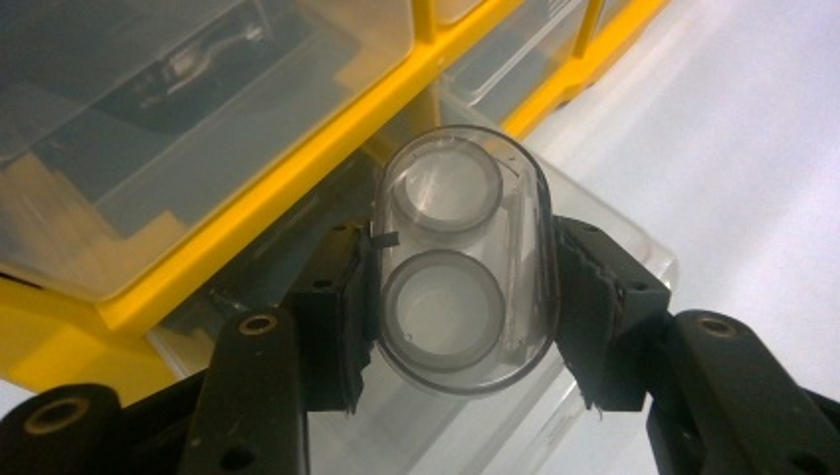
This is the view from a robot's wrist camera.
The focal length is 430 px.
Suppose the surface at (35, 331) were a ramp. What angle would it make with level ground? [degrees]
81 deg
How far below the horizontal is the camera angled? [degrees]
67 deg
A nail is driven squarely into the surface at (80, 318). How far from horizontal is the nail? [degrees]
2 deg
